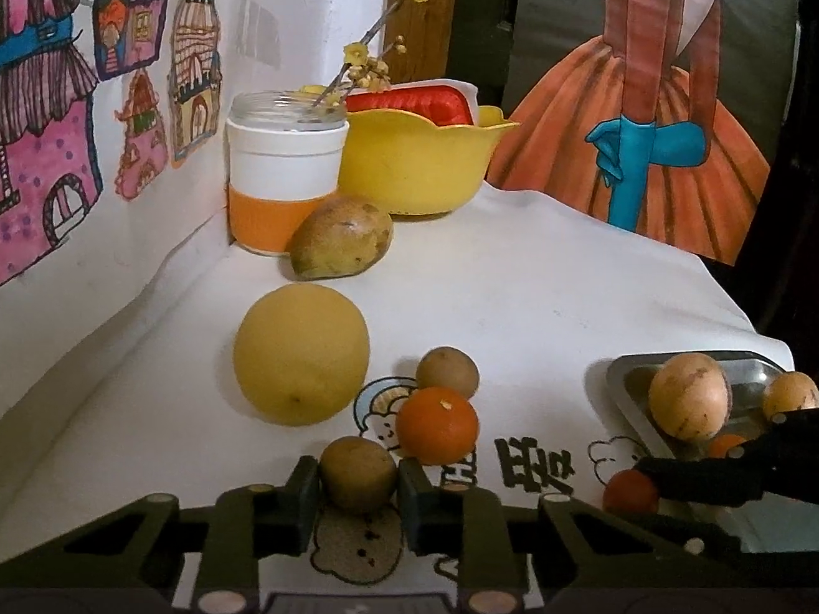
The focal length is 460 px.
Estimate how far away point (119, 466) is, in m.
0.16
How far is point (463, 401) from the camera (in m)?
0.18
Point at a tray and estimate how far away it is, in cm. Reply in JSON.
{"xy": [749, 370], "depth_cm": 24.8}
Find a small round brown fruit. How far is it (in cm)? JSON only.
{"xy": [448, 367], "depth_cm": 20.1}
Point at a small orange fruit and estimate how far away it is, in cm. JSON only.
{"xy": [438, 421], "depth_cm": 17.3}
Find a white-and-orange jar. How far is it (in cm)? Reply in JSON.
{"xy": [285, 142], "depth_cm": 26.4}
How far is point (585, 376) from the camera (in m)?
0.24
